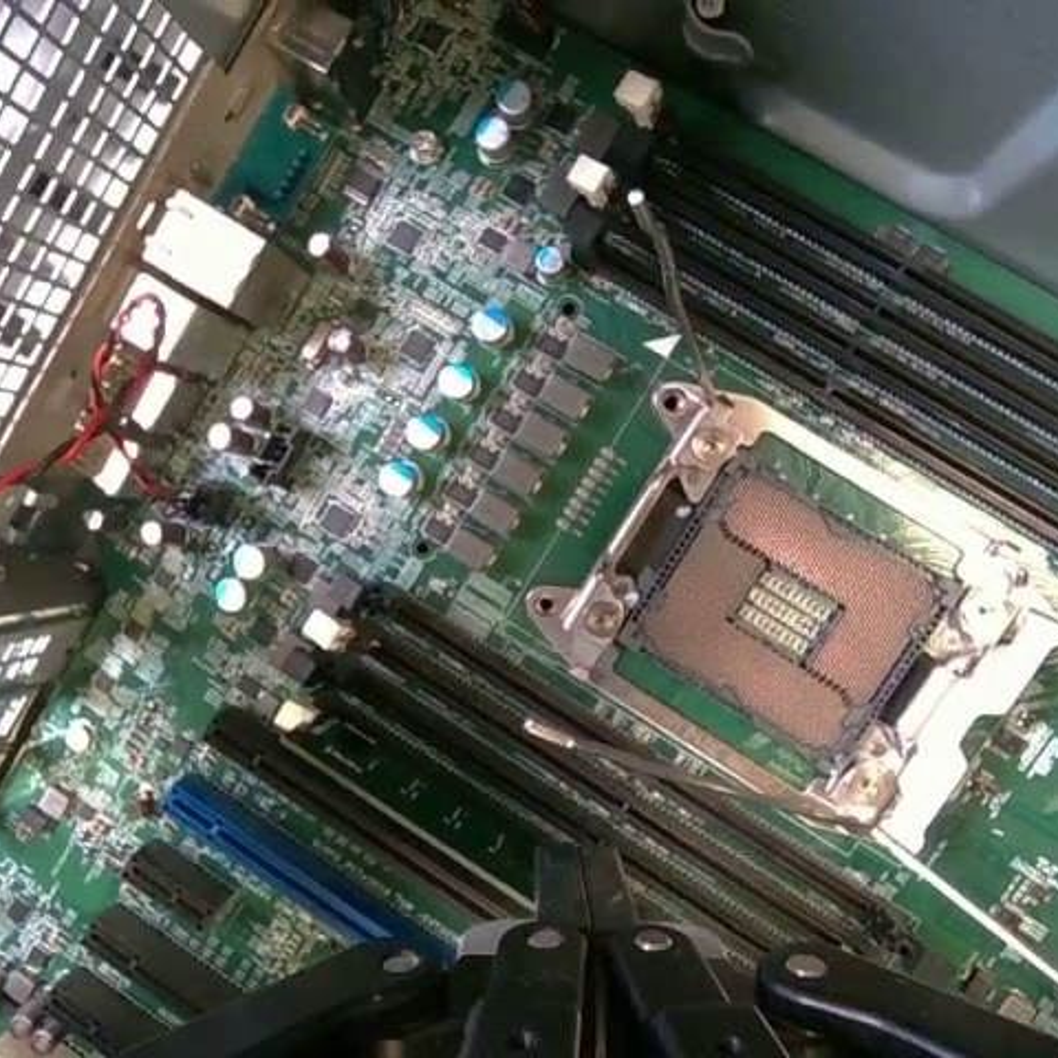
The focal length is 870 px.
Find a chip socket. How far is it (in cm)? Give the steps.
Pixel: (779, 607)
Edge pixels: (674, 544), (899, 679)
Apparent size = sqrt((899 - 674)^2 + (679 - 544)^2) = 262 px
Actual size ≈ 5.9 cm
Distance = focal length * actual size / apparent size = 870 * 5.9 / 262 = 19.6 cm
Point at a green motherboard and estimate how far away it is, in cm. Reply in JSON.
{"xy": [1043, 891], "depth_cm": 19.4}
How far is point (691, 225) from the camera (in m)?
0.20
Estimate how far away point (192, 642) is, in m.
0.22
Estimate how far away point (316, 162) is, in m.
0.21
